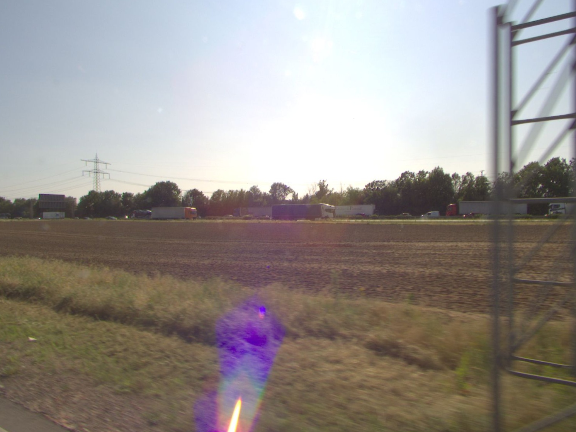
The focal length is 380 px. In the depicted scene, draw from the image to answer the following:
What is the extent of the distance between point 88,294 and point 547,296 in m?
9.30

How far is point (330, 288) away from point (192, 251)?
1363cm

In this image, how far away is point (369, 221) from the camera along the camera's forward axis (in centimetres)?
7640

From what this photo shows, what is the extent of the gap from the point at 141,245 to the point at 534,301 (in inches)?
991

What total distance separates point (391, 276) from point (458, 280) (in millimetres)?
1770

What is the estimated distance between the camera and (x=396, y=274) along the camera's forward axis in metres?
11.3

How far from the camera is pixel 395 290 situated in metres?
9.04

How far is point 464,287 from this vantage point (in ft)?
30.7

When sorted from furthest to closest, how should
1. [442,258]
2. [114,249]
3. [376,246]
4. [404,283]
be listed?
1. [114,249]
2. [376,246]
3. [442,258]
4. [404,283]

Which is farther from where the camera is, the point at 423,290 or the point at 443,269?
the point at 443,269

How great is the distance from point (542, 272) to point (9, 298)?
13243 millimetres

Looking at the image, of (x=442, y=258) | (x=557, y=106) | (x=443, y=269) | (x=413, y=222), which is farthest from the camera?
(x=413, y=222)

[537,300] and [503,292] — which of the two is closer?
[537,300]

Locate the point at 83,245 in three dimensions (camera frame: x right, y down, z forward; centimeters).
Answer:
(-1564, 216, 2847)

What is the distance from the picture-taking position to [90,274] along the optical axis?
9.08 m

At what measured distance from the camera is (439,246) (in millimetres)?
20766

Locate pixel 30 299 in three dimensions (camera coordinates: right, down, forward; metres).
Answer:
(-5.04, 1.58, 7.25)

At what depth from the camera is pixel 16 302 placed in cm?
714

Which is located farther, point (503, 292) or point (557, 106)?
point (503, 292)

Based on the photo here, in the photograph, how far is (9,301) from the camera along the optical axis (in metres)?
7.14

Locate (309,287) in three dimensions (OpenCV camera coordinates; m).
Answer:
(0.54, 1.75, 9.67)

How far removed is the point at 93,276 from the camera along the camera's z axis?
28.9 feet

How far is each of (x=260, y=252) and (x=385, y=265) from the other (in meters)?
8.19
